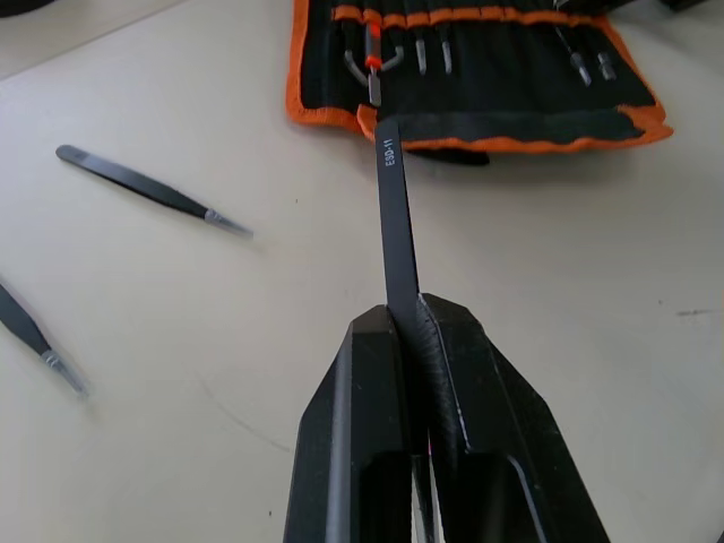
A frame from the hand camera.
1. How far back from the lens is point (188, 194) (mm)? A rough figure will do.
~213 millimeters
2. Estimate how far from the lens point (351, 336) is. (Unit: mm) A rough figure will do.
~78 millimeters
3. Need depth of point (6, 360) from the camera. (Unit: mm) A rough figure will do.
~169 millimeters
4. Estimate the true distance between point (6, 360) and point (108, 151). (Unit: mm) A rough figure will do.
~112 millimeters
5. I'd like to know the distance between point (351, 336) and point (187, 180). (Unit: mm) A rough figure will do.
~172 millimeters
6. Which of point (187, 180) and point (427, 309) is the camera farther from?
Point (187, 180)
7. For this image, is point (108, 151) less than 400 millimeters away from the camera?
Yep
